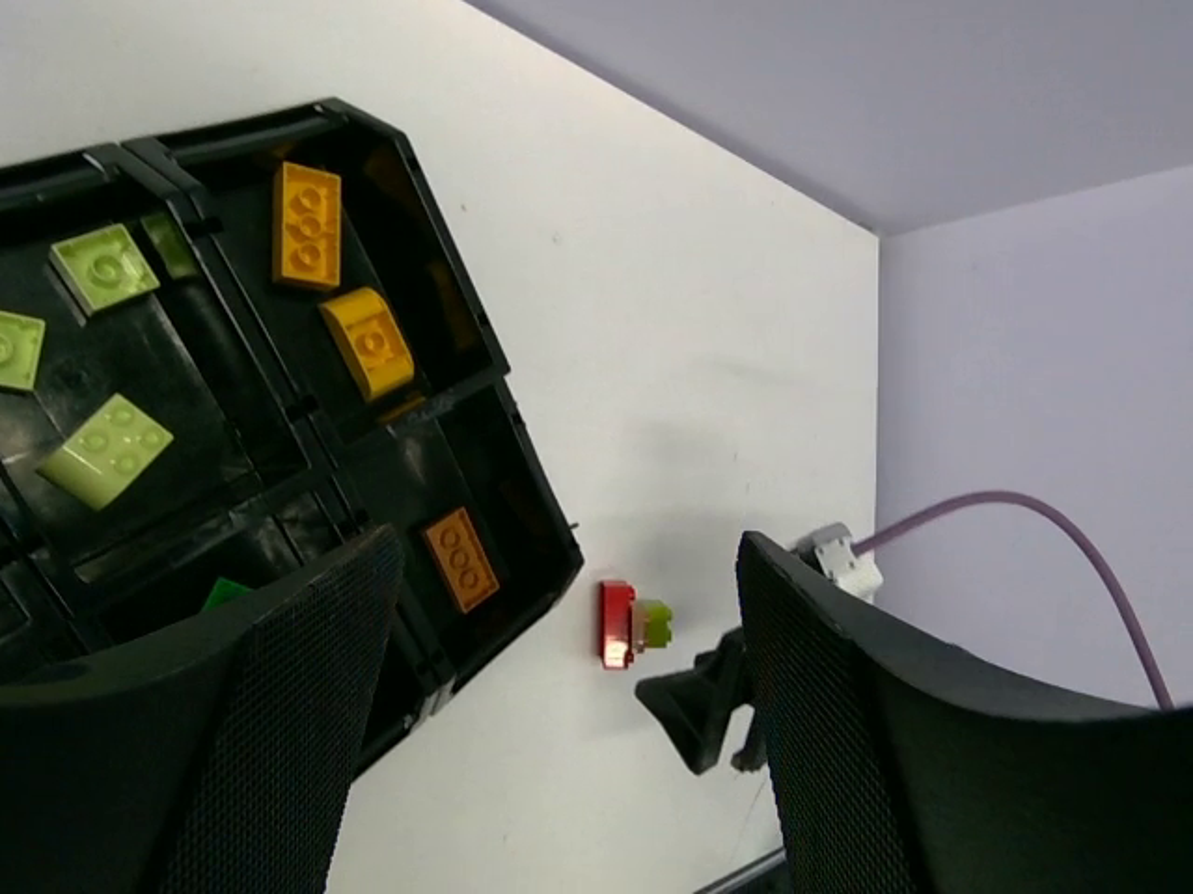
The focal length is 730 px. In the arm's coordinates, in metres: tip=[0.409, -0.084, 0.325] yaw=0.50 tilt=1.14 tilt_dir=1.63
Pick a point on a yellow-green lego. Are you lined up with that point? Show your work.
Yellow-green lego: pixel (118, 442)
Where the gripper would land if lowered vertically: (227, 521)
Offset right in the picture ≈ -0.035 m
Offset up in the picture ≈ 0.035 m
Picture right, in the arm's axes = (cos(yaw), sin(yaw)) = (cos(0.50), sin(0.50)) = (0.878, 0.479)
Picture up, in the arm's axes = (-sin(yaw), cos(yaw)) = (-0.479, 0.878)
Move = offset right * picture right + offset up * picture up = -0.035 * (0.878, 0.479) + 0.035 * (-0.479, 0.878) = (-0.047, 0.014) m
Goal = tip + move = (0.409, -0.084) + (-0.047, 0.014) = (0.362, -0.070) m
Distance to move = sqrt((-0.047)^2 + 0.014^2) = 0.049 m
Lined up (within 0.02 m)? 0.049 >= 0.02, so no
